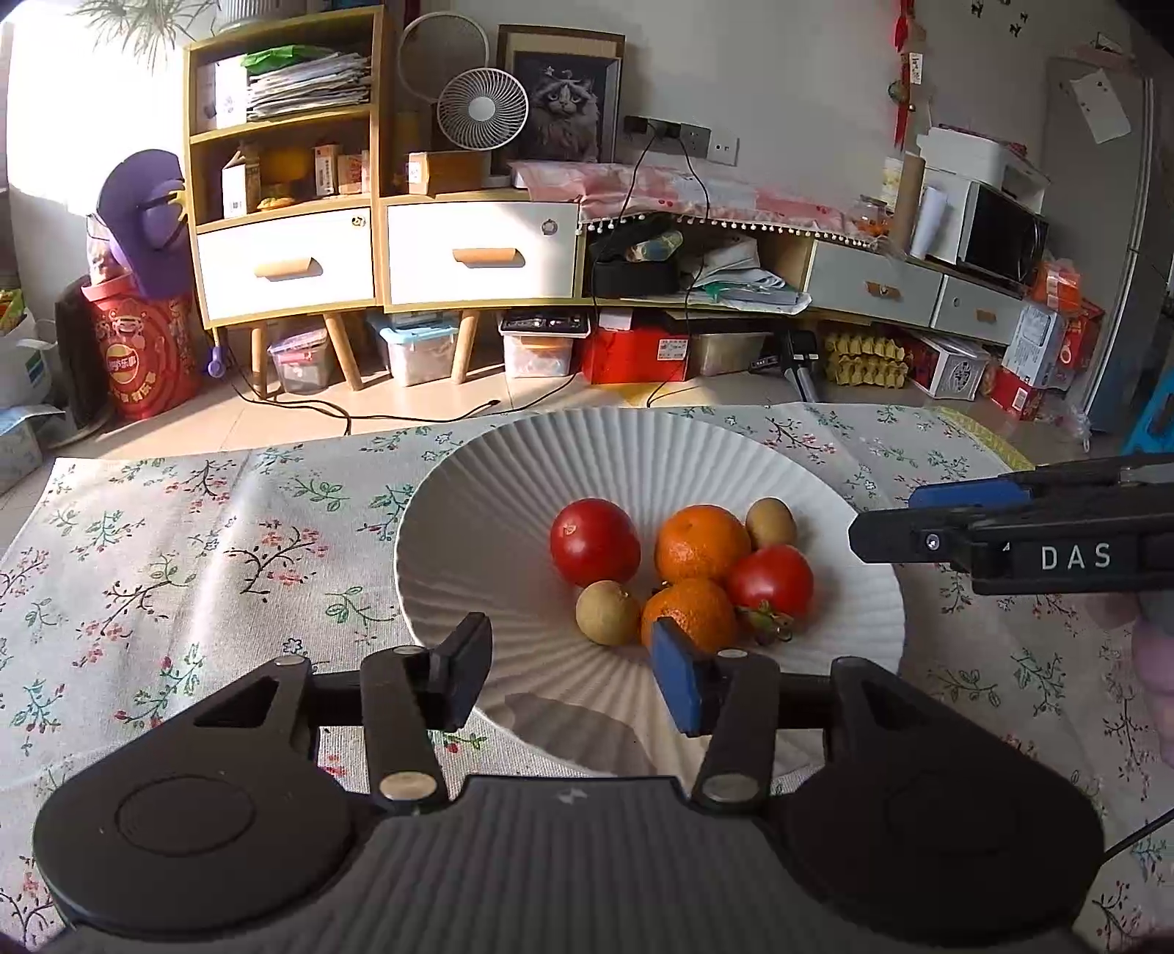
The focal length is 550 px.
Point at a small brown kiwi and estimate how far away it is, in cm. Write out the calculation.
Location: (607, 612)
Edge pixels: (607, 580), (607, 646)
Apparent size = 646 - 580 = 66 px
Physical size ≈ 2.5 cm
Distance = focal length * physical size / apparent size = 550 * 2.5 / 66 = 20.8 cm
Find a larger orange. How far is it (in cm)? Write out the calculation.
Location: (702, 542)
Edge pixels: (656, 541), (752, 546)
Apparent size = sqrt((752 - 656)^2 + (546 - 541)^2) = 96 px
Physical size ≈ 4.0 cm
Distance = focal length * physical size / apparent size = 550 * 4.0 / 96 = 22.9 cm
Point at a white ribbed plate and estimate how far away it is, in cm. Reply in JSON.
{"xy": [507, 470], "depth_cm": 25.5}
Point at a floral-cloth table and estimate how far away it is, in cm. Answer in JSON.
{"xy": [191, 529], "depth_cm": 25.1}
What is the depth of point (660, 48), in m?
0.939
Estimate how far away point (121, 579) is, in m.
0.213
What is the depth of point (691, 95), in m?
1.024
